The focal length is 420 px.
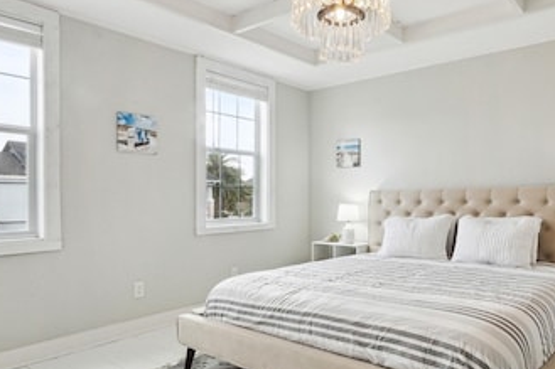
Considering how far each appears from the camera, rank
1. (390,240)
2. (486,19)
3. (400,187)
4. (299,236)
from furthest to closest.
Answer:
1. (299,236)
2. (400,187)
3. (390,240)
4. (486,19)

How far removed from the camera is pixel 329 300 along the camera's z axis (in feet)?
6.95

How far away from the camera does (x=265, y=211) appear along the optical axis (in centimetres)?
469

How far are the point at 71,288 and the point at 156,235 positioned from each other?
721mm

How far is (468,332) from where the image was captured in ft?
5.06

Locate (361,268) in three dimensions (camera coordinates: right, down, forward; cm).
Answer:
(61, 59, 290)

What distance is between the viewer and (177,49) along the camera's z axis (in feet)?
13.0

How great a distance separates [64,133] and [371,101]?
2.81 metres

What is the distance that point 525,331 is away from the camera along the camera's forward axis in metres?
1.63

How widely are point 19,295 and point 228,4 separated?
8.10ft

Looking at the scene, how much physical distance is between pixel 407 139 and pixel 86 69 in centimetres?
282

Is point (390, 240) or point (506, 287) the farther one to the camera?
point (390, 240)

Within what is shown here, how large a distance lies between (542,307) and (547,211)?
149 centimetres

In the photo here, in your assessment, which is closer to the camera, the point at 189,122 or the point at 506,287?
the point at 506,287

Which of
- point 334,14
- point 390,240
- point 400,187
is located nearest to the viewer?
point 334,14

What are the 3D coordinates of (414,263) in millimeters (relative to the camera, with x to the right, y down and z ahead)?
(1053, 600, 3061)

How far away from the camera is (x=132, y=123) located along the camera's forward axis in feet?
12.1

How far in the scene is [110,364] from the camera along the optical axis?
2.99 m

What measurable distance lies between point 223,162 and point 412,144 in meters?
1.91

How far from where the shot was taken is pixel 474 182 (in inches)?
143

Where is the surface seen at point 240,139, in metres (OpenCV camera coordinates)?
(-0.33, -0.47, 4.53)

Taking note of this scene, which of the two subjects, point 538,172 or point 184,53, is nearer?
point 538,172

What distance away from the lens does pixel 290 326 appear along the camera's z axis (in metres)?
2.16
